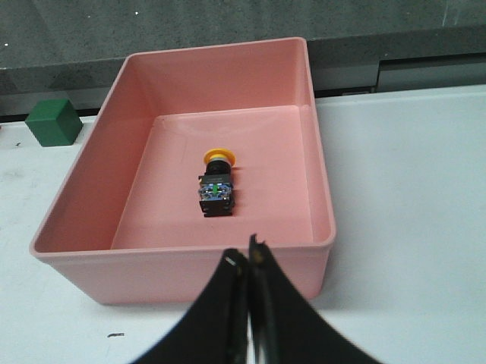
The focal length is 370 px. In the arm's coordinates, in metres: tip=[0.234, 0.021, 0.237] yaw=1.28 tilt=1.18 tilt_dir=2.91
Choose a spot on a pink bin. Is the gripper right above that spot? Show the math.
Pink bin: at (125, 231)
Where the gripper would land: below the picture
Offset right in the picture ~ -0.167 m
Offset up in the picture ~ 0.200 m
Picture right, in the arm's axes = (cos(yaw), sin(yaw)) = (cos(1.28), sin(1.28)) = (0.287, 0.958)
Picture up, in the arm's axes = (-sin(yaw), cos(yaw)) = (-0.958, 0.287)
Move = offset right * picture right + offset up * picture up = -0.167 * (0.287, 0.958) + 0.200 * (-0.958, 0.287) = (-0.240, -0.103) m
Goal = tip + move = (0.234, 0.021) + (-0.240, -0.103) = (-0.006, -0.082) m
Distance to move = sqrt((-0.240)**2 + (-0.103)**2) = 0.261 m
Lined up (within 0.02 m)? 0.261 >= 0.02, so no
